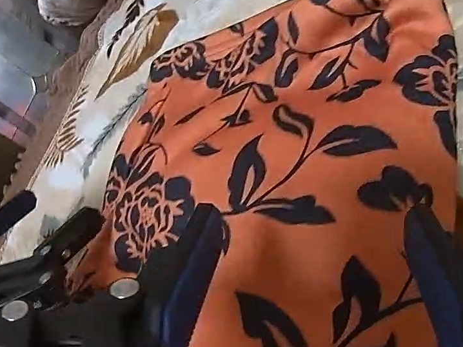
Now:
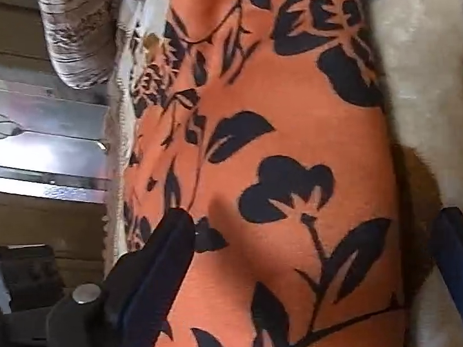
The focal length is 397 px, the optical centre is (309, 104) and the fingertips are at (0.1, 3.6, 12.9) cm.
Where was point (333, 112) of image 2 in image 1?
[438, 153]
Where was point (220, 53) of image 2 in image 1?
[317, 70]
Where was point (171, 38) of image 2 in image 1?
[267, 34]
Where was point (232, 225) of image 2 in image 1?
[346, 207]
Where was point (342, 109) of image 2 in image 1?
[443, 154]
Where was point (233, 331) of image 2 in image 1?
[309, 296]
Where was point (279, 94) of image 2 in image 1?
[403, 126]
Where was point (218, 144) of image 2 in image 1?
[339, 143]
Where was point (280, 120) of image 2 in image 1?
[402, 144]
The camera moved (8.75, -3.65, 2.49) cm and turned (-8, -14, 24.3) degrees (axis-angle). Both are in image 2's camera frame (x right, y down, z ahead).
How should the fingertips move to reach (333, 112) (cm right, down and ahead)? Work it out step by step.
Same point in image 1: (438, 153)
Lens distortion: small
Corrected for the turn = (438, 153) rotated by (8, 14, -24.3) degrees = (553, 15)
Parallax in x = 553 - 333 = 220 px
Pixels from centre = 553 - 309 = 244 px
Depth = (focal length · move right - pixels from centre · move ahead) / parallax = (397 · 8.75 - 244 · 2.49) / 220 = (3473.75 - 607.56) / 220 = 2866.19 / 220 = 13.0 cm
Right of the camera = (x - centre x) · depth / focal length = (333 - 309) · 13.0 / 397 = 0.8 cm
Down from the camera = (y - centre y) · depth / focal length = (112 - 104) · 13.0 / 397 = 0.3 cm
Offset = (right, down, depth) - fingertips = (0.8, 0.3, 13.0) - (0.1, 3.6, 12.9) = (0.7, -3.3, 0.1) cm
Between the fingers? no
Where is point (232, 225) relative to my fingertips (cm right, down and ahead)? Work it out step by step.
Same point in image 1: (346, 207)
Lens distortion: small
Corrected for the turn = (346, 207) rotated by (8, 14, -24.3) degrees = (473, 110)
Parallax in x = 473 - 232 = 241 px
Pixels from centre = 473 - 309 = 164 px
Depth = (focal length · move right - pixels from centre · move ahead) / parallax = (397 · 8.75 - 164 · 2.49) / 241 = (3473.75 - 408.36) / 241 = 3065.39 / 241 = 12.7 cm
Right of the camera ≈ -2.6 cm
Down from the camera ≈ 4.0 cm
Offset = (right, down, depth) - fingertips = (-2.6, 4.0, 12.7) - (0.1, 3.6, 12.9) = (-2.7, 0.4, -0.2) cm
Between the fingers? maybe
